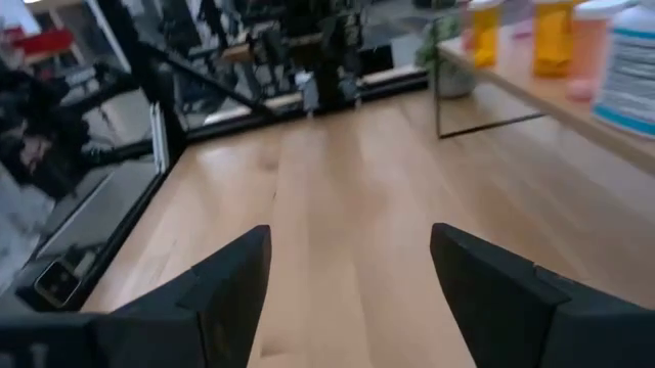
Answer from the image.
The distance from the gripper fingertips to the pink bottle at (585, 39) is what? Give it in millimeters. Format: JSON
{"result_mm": 230}
